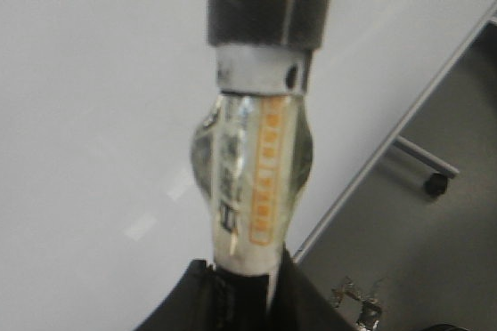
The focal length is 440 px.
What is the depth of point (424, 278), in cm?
117.9
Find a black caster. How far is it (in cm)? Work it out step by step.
Pixel: (435, 186)
Endpoints: (429, 177), (444, 192)
Span in the image = √((444 − 429)² + (192 − 177)²) = 21 px
Actual span ≈ 6.0 cm
Distance = focal length × actual span ÷ span in the image = 440 × 6.0 ÷ 21 = 125.7 cm
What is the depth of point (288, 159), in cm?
9.0
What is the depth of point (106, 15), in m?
0.292
